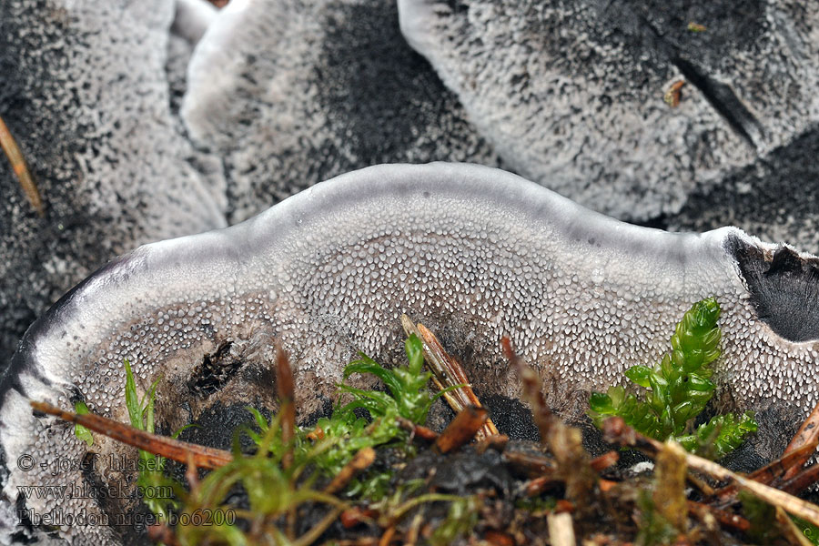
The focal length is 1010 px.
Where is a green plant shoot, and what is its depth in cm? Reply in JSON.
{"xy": [680, 390], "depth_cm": 7.1}
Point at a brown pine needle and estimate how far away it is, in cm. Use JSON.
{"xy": [144, 438], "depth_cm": 6.5}
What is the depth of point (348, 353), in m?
0.074
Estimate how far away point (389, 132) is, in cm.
9.3
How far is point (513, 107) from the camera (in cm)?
8.9
